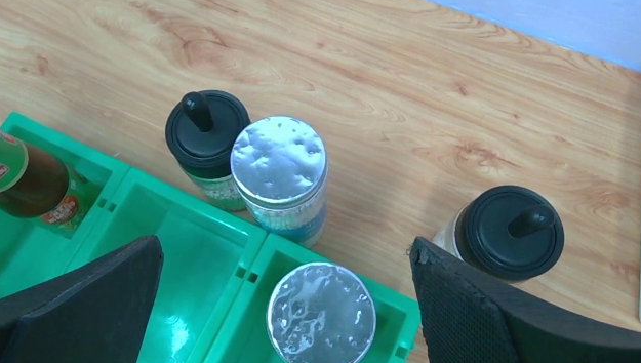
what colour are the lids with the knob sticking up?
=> black
How far away from the viewer does the small dark brown bottle at (22, 179) sit? Measure in centimeters. Round it.
=> 27
i need the depth for point (412, 85)
Measure in centimeters. Round it.
=> 45
depth from camera for point (225, 305)
Measure in centimeters. Round it.
=> 30
Which has the larger depth value, point (636, 317) or point (34, 158)?
=> point (636, 317)
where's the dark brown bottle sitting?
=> It's in the leftmost green bin.
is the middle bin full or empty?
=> empty
